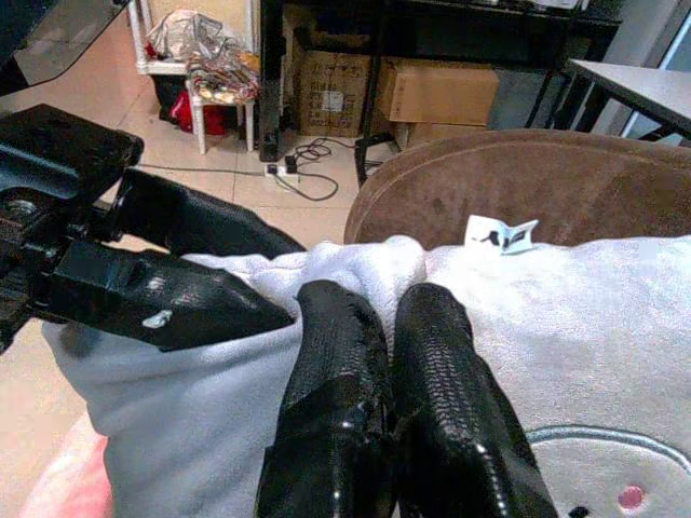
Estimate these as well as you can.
Question: Checking: how far is pixel (15,169) from pixel (597,257)? Give it in inches. A rough figure will do. Leave out the unit.
Answer: 6

Question: Need the farther of pixel (417,310) and pixel (597,257) from the camera.
Answer: pixel (597,257)

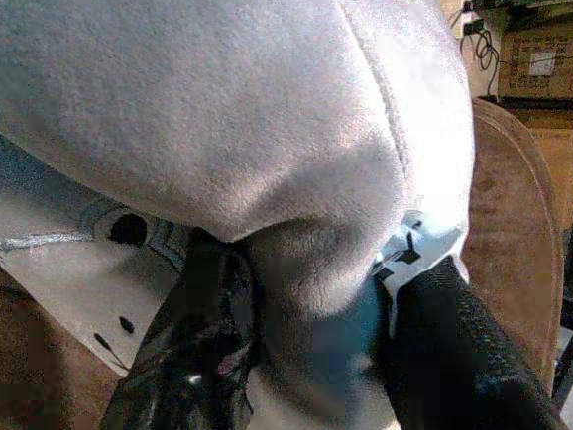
Question: Checking: how far is pixel (309,329) from the small white sewn-in tag seen at (406,251)? Give it in inches. A rough figure will do. Leave out the unit.
Answer: 1

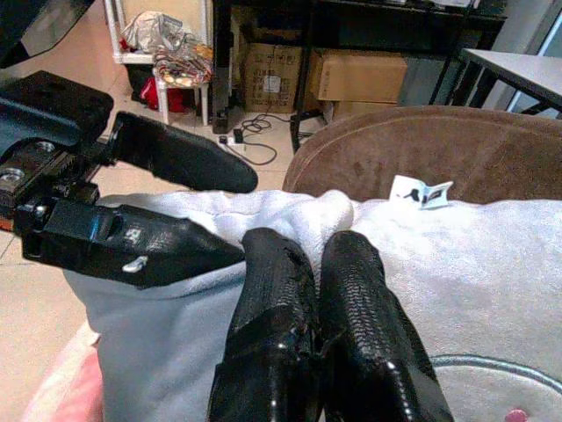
Question: Checking: how far is pixel (208,200) from pixel (291,270)? Give it in inches. A rough figure will do. Leave out the unit.
Answer: 3

